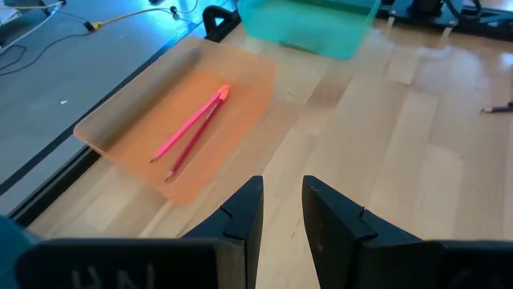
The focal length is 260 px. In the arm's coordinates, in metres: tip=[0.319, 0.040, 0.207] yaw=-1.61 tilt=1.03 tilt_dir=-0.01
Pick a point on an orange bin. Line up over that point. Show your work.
Orange bin: at (125, 129)
Going straight down, the gripper lands: below the image
Error right in the image ≈ -0.239 m
Error up in the image ≈ 0.235 m
Image right, in the arm's axes = (cos(yaw), sin(yaw)) = (cos(-1.61), sin(-1.61)) = (-0.039, -0.999)
Image up, in the arm's axes = (-sin(yaw), cos(yaw)) = (0.999, -0.039)
Move = error right * image right + error up * image up = -0.239 * (-0.039, -0.999) + 0.235 * (0.999, -0.039) = (0.244, 0.230) m
New position = tip + move = (0.319, 0.040) + (0.244, 0.230) = (0.563, 0.270) m
Length of the move = sqrt(0.244^2 + 0.230^2) = 0.335 m
Lined up to begin with (within 0.02 m)? 0.335 >= 0.02, so no
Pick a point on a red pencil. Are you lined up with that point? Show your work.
Red pencil: at (221, 99)
Going straight down, the gripper lands: below the image
Error right in the image ≈ -0.085 m
Error up in the image ≈ 0.293 m
Image right, in the arm's axes = (cos(yaw), sin(yaw)) = (cos(-1.61), sin(-1.61)) = (-0.039, -0.999)
Image up, in the arm's axes = (-sin(yaw), cos(yaw)) = (0.999, -0.039)
Move = error right * image right + error up * image up = -0.085 * (-0.039, -0.999) + 0.293 * (0.999, -0.039) = (0.296, 0.073) m
New position = tip + move = (0.319, 0.040) + (0.296, 0.073) = (0.615, 0.113) m
Length of the move = sqrt(0.296^2 + 0.073^2) = 0.305 m
Lined up (within 0.02 m)? 0.305 >= 0.02, so no
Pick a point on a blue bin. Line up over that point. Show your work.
Blue bin: at (321, 26)
Going straight down, the gripper lands: below the image
Error right in the image ≈ 0.097 m
Error up in the image ≈ 0.414 m
Image right, in the arm's axes = (cos(yaw), sin(yaw)) = (cos(-1.61), sin(-1.61)) = (-0.039, -0.999)
Image up, in the arm's axes = (-sin(yaw), cos(yaw)) = (0.999, -0.039)
Move = error right * image right + error up * image up = 0.097 * (-0.039, -0.999) + 0.414 * (0.999, -0.039) = (0.410, -0.113) m
New position = tip + move = (0.319, 0.040) + (0.410, -0.113) = (0.729, -0.073) m
Length of the move = sqrt(0.410^2 + (-0.113)^2) = 0.425 m
Lined up to begin with (within 0.02 m)? 0.425 >= 0.02, so no
